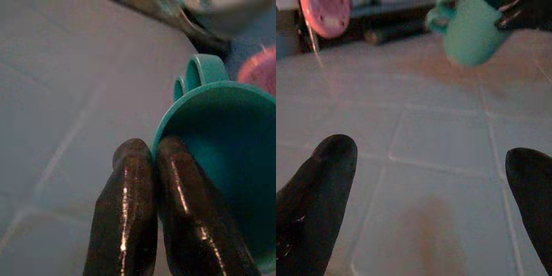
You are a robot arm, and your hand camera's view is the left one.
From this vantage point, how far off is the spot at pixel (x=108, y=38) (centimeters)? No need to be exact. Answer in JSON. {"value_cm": 31}
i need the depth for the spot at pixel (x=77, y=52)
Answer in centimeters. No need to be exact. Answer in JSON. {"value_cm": 26}
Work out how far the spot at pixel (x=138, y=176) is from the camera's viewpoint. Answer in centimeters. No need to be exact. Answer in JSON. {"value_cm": 7}
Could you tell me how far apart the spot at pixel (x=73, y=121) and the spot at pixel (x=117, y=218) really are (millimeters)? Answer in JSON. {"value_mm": 165}
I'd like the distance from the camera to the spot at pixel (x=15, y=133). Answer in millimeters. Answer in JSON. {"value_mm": 174}
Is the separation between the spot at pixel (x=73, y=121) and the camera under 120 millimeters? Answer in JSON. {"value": false}
